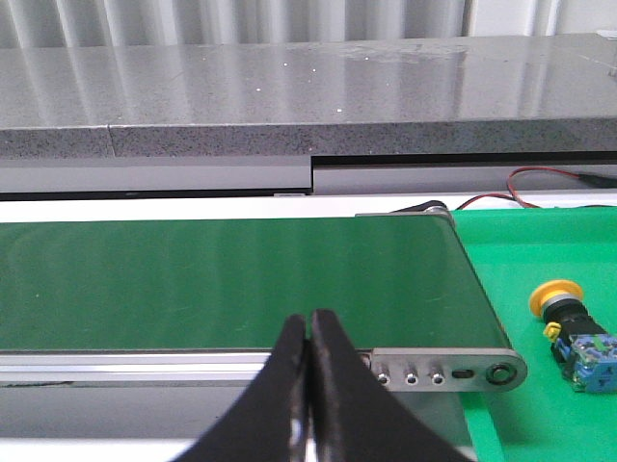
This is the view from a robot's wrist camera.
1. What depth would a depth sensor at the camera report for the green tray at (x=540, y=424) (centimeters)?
about 29.1 cm
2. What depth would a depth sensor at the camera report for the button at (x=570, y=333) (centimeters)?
about 31.8 cm
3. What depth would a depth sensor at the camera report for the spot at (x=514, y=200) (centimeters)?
about 53.2 cm
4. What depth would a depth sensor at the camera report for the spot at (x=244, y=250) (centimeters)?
about 34.9 cm
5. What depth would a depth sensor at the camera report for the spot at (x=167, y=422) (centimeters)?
about 29.0 cm
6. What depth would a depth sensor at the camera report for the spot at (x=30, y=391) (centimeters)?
about 27.7 cm
